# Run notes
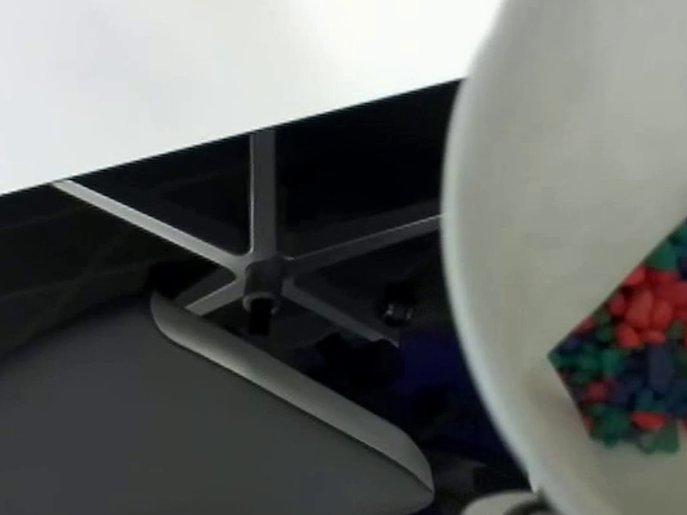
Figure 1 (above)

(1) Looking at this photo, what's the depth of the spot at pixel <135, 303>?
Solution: 89.0 cm.
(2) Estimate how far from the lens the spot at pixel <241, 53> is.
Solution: It's 31.3 cm away.
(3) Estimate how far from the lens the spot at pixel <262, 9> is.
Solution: Its depth is about 30.1 cm.
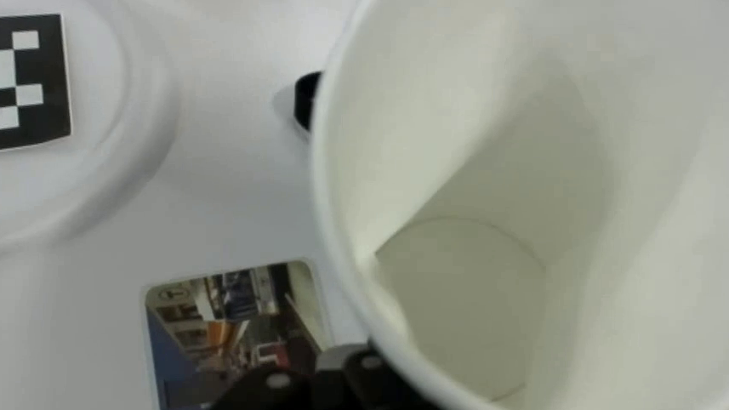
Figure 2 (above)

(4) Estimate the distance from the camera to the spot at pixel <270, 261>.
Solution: Approximately 18.9 cm.
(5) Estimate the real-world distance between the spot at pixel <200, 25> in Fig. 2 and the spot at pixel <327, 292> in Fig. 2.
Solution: That's roughly 10.9 cm.
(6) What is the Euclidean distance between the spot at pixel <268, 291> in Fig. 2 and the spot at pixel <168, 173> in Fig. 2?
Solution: Straight line: 5.1 cm.
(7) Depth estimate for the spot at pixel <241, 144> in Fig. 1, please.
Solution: I'd estimate 133.3 cm.
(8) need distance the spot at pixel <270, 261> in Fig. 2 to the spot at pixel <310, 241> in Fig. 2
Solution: Just about 1.4 cm.
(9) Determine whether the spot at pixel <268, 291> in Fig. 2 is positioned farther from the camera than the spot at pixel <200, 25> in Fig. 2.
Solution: no
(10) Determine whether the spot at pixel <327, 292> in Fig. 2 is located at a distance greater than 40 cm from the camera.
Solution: no
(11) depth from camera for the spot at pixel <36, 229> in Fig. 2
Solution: Approximately 18.4 cm.
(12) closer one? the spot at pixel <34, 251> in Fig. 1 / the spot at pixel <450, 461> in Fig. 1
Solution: The spot at pixel <450, 461> in Fig. 1, I think.
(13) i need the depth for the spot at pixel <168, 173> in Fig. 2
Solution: It's 19.8 cm away.
